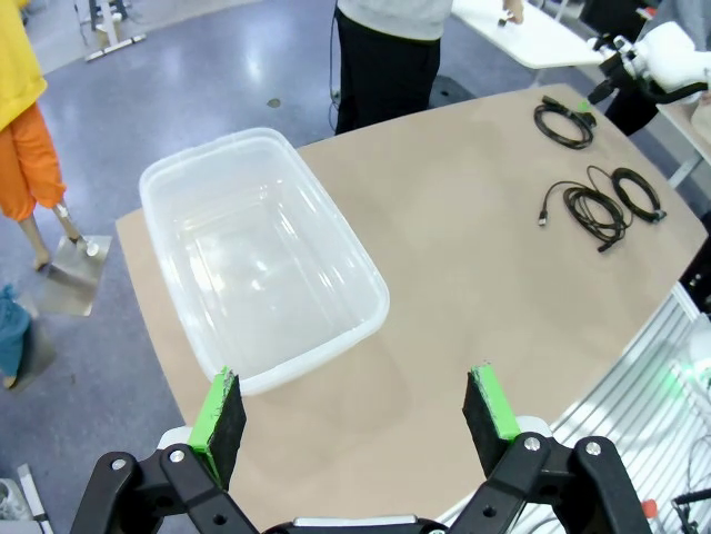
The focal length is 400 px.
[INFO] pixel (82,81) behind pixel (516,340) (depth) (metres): 1.59
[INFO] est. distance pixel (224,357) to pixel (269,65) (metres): 2.36
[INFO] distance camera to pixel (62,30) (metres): 2.26
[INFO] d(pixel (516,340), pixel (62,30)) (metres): 3.83
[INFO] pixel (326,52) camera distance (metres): 2.43
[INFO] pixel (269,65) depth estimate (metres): 2.30
